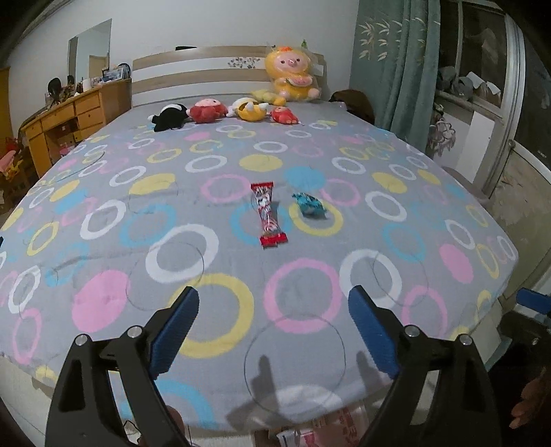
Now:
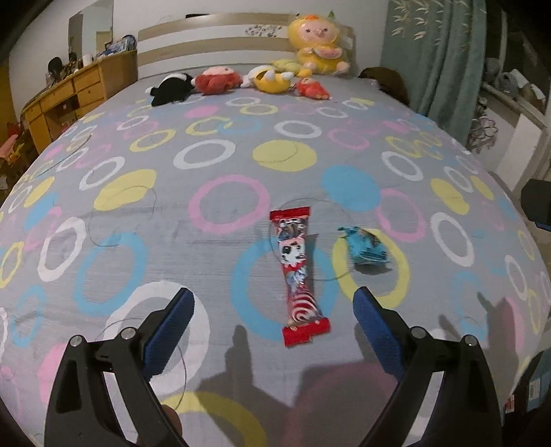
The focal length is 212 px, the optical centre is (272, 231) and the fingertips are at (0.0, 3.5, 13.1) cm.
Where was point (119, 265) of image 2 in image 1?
[155, 220]
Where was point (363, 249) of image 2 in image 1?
[305, 201]
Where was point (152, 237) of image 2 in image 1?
[178, 205]
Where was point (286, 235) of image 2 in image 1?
[260, 194]
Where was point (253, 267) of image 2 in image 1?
[242, 215]
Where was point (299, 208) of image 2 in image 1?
[266, 183]
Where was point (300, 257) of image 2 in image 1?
[267, 201]
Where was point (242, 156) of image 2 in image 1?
[232, 164]
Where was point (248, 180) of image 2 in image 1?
[237, 176]
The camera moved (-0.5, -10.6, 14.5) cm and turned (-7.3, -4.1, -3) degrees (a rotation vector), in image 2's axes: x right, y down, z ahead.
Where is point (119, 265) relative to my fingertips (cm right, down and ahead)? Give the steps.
In image 1: (155, 220)
Lens distortion: too large to triangulate
Estimated depth ≈ 18.3 cm
Right of the camera ≈ -16.6 cm
Down from the camera ≈ 3.7 cm
Offset = (right, down, depth) - fingertips = (-16.6, 3.7, 18.3) - (0.0, 3.5, 13.1) = (-16.6, 0.2, 5.2) cm
Between the fingers? no
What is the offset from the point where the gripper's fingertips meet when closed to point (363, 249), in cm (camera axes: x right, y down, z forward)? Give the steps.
In image 1: (305, 201)
Lens distortion: small
With the camera's turn undone = (305, 201) rotated by (7.3, 4.1, 3) degrees = (324, 174)
Shift in y = 174 - 249 = -75 px
Pixels from centre = 174 - 231 = -57 px
Depth = (focal length · move down - pixels from centre · move ahead) / shift = (212 · (-10.6) - (-57) · 14.5) / (-75) = (-2247.2 - (-826.5)) / (-75) = -1420.7 / (-75) = 18.9 cm
Right of the camera ≈ 8.7 cm
Down from the camera ≈ 1.7 cm
Offset = (right, down, depth) - fingertips = (8.7, 1.7, 18.9) - (0.0, 3.5, 13.1) = (8.7, -1.8, 5.8) cm
Between the fingers? no
